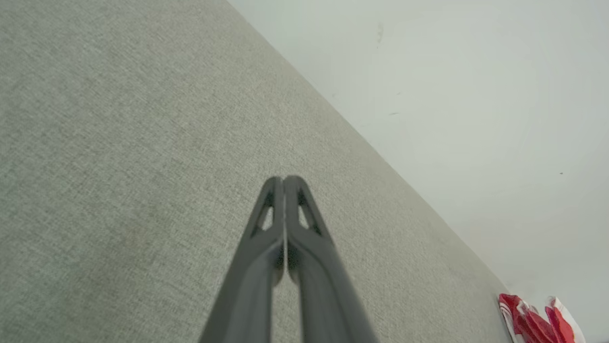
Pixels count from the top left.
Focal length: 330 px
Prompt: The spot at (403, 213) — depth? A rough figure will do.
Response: It's roughly 38 centimeters from the lens.

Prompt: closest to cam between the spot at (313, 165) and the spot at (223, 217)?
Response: The spot at (223, 217), I think.

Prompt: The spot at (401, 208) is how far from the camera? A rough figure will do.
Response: I'd say 39 centimeters.

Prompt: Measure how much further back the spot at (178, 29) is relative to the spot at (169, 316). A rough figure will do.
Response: The spot at (178, 29) is 9 centimeters farther back.

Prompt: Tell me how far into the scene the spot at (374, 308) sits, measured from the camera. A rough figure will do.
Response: Close to 26 centimeters.

